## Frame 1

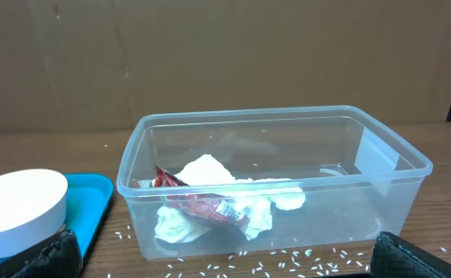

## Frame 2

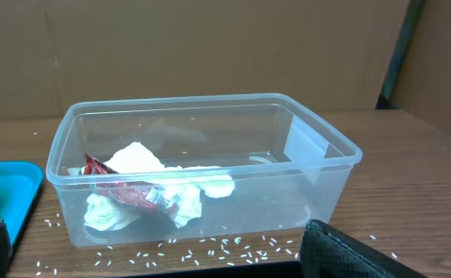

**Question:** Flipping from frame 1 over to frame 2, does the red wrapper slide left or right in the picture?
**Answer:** Left

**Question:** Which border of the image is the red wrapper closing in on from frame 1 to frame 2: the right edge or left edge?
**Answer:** Left edge

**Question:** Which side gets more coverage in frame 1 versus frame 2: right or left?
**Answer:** Left

